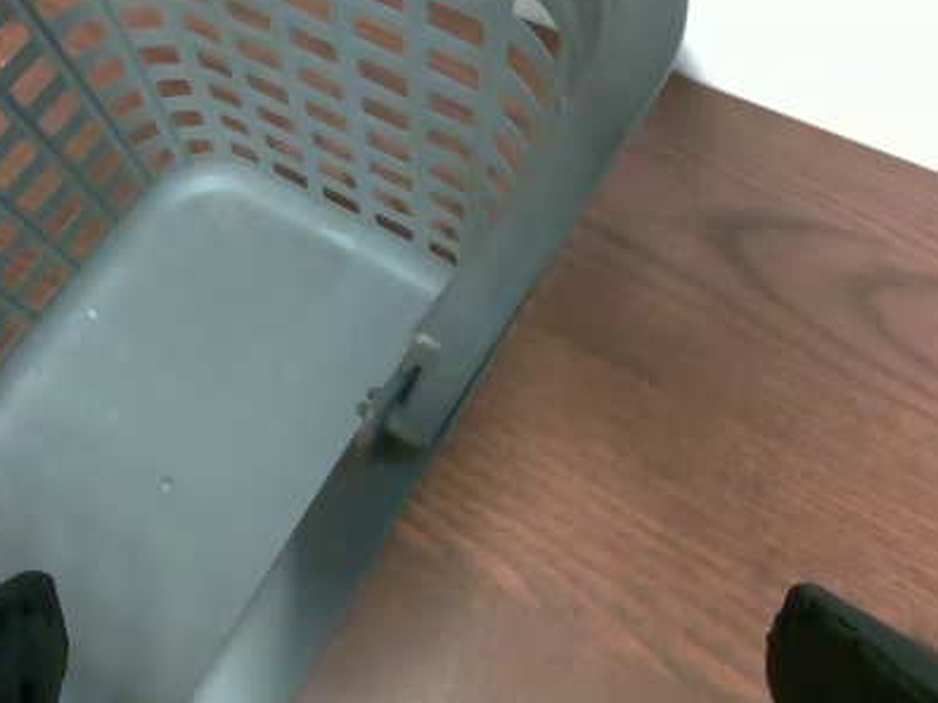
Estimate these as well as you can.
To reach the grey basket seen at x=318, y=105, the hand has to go left.
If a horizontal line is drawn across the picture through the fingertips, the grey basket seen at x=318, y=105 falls above it.
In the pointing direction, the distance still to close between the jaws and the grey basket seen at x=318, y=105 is 30.7 cm.
